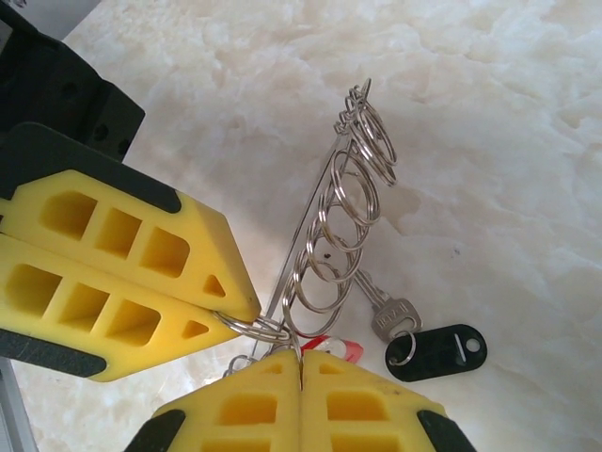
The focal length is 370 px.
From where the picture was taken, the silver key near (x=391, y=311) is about 20.0 cm away.
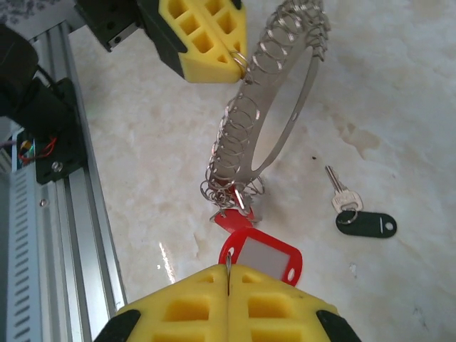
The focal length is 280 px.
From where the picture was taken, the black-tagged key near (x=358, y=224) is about 24.0 cm away.
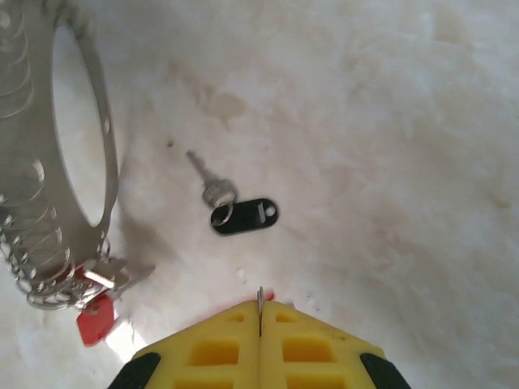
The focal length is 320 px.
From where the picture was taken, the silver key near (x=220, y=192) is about 23.4 cm away.
